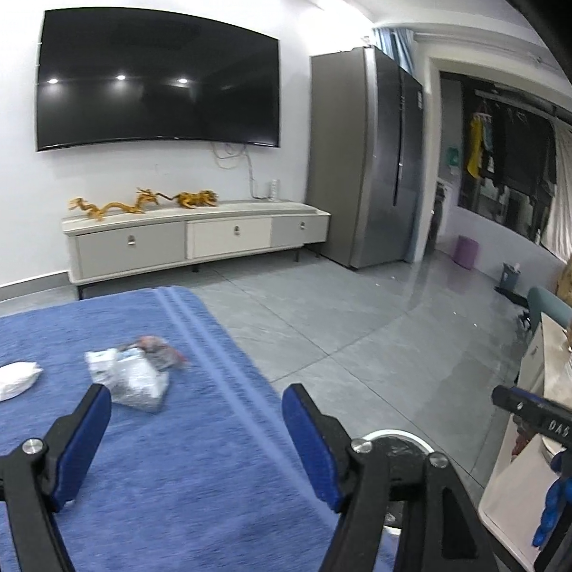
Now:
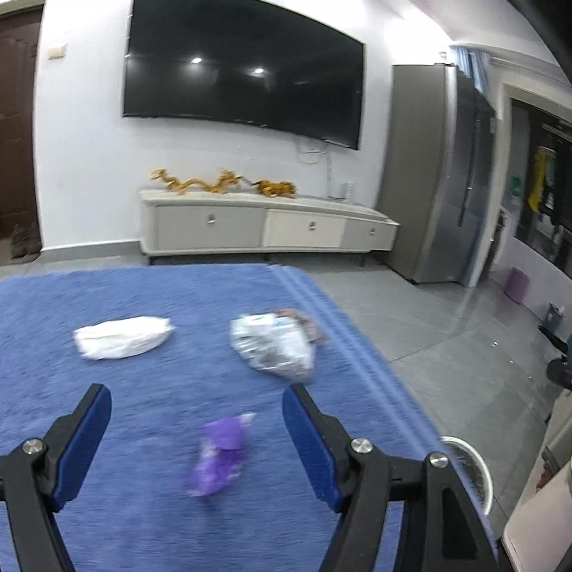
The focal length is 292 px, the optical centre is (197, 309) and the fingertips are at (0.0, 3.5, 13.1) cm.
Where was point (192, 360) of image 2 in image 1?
[55, 398]
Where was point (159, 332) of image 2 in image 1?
[28, 375]
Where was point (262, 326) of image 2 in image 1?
[104, 361]
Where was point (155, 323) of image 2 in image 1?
[25, 367]
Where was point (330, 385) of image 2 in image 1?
[185, 410]
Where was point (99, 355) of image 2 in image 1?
out of view
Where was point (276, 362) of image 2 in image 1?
[122, 394]
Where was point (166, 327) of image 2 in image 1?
[34, 369]
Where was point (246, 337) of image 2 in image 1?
[100, 372]
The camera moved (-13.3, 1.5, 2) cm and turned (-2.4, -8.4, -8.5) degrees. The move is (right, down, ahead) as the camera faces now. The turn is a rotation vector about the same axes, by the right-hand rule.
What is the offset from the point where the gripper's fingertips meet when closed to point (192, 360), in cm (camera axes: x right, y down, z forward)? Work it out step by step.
In image 1: (55, 398)
Lens distortion: too large to triangulate
Depth ≈ 32.3 cm
Right of the camera = (x − centre x) × depth / focal length = (192 − 197) × 32.3 / 292 = -0.6 cm
Down from the camera = (y − centre y) × depth / focal length = (360 − 309) × 32.3 / 292 = 5.6 cm
From the fingertips = (right, down, depth) − fingertips = (-0.6, 5.6, 32.3) − (0.0, 3.5, 13.1) = (-0.6, 2.1, 19.2) cm
Would closing now pinch that exact spot? no
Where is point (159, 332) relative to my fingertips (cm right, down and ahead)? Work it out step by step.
In image 1: (28, 375)
Lens distortion: too large to triangulate
Depth ≈ 33.1 cm
Right of the camera = (x − centre x) × depth / focal length = (159 − 197) × 33.1 / 292 = -4.3 cm
Down from the camera = (y − centre y) × depth / focal length = (332 − 309) × 33.1 / 292 = 2.6 cm
From the fingertips = (right, down, depth) − fingertips = (-4.3, 2.6, 33.1) − (0.0, 3.5, 13.1) = (-4.3, -0.9, 20.0) cm
Would closing now pinch that exact spot? no
